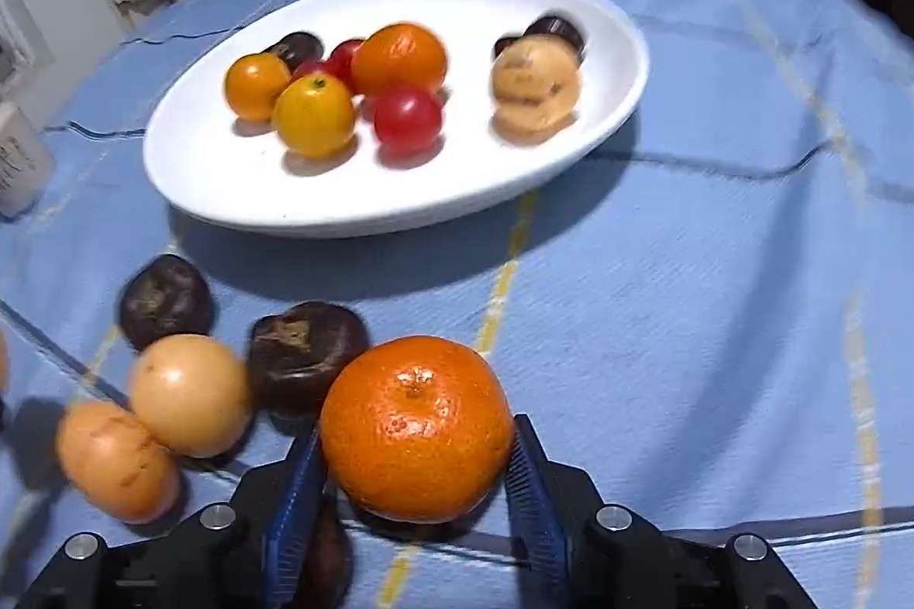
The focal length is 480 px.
If the screen darkens row by row starting at the bottom, which of the red tomato near [405, 115] or the big orange near [417, 427] goes dark first?
[A] the big orange [B] the red tomato
A
If the big orange near [417, 427] gets picked up only if it is not farther from the camera than the red tomato near [405, 115], does the big orange near [417, 427] get picked up?
[A] yes [B] no
A
